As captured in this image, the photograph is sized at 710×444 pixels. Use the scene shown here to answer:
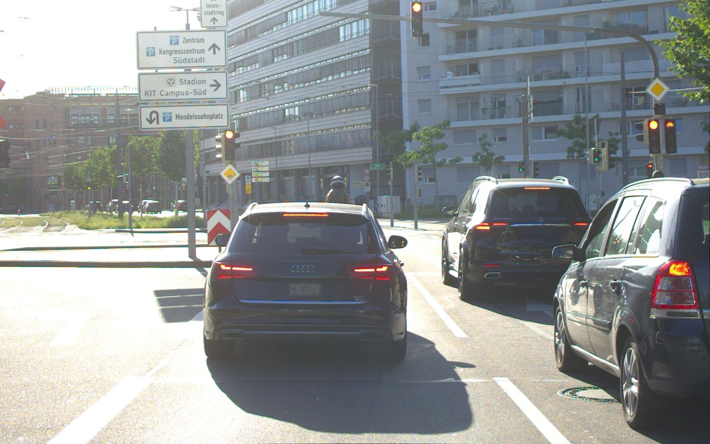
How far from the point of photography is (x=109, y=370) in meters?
11.1

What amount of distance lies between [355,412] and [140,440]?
5.48 feet

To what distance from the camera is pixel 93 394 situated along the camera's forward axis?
32.2ft

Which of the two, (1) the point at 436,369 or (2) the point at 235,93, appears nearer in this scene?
(1) the point at 436,369

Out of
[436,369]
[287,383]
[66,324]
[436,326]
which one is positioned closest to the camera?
[287,383]

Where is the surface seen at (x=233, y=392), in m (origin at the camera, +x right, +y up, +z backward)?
(-0.93, -1.34, -9.84)

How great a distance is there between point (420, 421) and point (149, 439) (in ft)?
5.99

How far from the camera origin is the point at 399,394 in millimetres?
9693

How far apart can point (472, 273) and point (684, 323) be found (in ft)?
36.1

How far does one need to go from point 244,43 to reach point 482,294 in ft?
37.9

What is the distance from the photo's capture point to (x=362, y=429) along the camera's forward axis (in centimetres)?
823

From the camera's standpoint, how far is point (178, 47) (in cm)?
2787

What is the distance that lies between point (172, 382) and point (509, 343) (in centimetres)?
410

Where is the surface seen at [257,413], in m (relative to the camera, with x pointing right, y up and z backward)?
(-0.66, -1.36, -8.85)

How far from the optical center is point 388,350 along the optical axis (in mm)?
11196

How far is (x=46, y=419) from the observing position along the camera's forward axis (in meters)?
8.66

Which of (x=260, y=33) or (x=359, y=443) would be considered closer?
(x=359, y=443)

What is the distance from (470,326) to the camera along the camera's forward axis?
48.2 ft

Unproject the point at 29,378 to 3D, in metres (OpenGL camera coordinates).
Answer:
(-2.76, -1.36, -10.81)

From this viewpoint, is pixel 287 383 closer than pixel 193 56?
Yes

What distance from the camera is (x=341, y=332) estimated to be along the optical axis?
415 inches

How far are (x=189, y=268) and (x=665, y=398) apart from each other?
724 inches

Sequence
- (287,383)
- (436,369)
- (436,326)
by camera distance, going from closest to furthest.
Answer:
(287,383), (436,369), (436,326)
